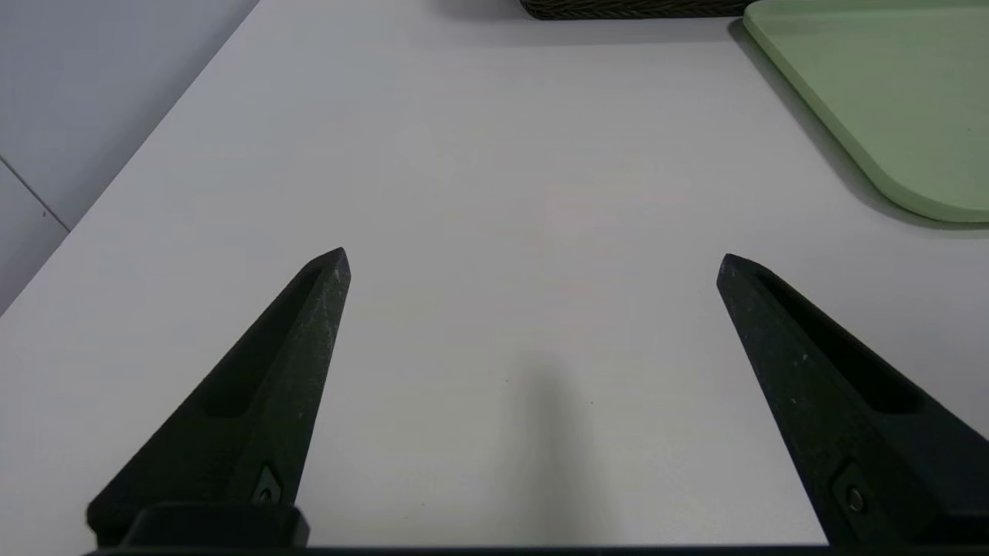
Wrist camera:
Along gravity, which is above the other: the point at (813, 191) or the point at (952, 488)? the point at (952, 488)
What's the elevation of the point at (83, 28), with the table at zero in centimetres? approx. 6.1 centimetres
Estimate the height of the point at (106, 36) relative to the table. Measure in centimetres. approx. 5.1 centimetres
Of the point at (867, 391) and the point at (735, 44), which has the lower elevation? the point at (735, 44)
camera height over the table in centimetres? approx. 17.0 centimetres
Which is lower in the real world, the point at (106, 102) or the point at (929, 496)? the point at (106, 102)
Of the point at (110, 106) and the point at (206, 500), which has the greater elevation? the point at (206, 500)
